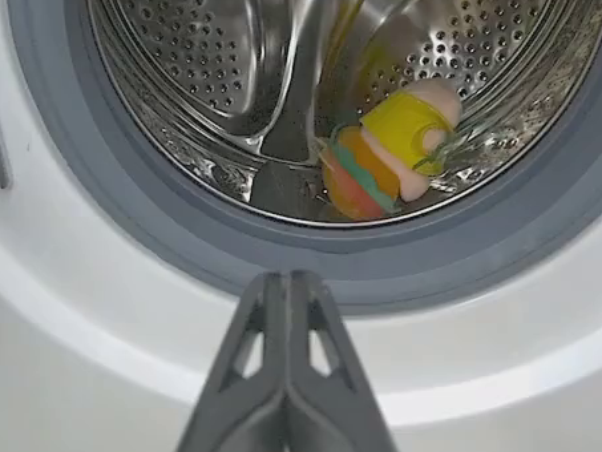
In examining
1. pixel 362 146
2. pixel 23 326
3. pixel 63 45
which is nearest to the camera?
pixel 63 45

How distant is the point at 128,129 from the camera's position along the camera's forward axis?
420 millimetres

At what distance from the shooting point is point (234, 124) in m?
0.758

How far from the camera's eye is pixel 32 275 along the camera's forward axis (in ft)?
1.304

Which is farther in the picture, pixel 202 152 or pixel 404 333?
pixel 202 152

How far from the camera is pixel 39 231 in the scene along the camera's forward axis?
1.259ft

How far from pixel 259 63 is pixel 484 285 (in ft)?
1.410

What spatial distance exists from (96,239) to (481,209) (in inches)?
9.52

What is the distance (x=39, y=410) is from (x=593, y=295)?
14.48 inches

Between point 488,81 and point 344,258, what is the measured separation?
15.08 inches

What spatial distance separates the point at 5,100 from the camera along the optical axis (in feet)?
1.131

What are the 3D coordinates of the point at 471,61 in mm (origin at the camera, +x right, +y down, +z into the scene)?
(185, -179, 722)

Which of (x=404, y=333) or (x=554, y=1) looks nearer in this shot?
(x=404, y=333)

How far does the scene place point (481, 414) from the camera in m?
0.422

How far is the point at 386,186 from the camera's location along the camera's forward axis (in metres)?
0.641

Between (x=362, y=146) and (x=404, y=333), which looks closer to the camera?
(x=404, y=333)

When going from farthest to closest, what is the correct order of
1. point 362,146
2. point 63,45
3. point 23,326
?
point 362,146 > point 23,326 > point 63,45

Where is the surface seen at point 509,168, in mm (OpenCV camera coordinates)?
(138, -38, 436)

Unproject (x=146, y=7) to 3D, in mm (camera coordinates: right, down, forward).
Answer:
(-167, -233, 705)

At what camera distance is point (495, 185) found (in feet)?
1.410

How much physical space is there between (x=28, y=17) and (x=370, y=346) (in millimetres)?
273

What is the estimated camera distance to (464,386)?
431 millimetres

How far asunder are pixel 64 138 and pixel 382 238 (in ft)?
0.711
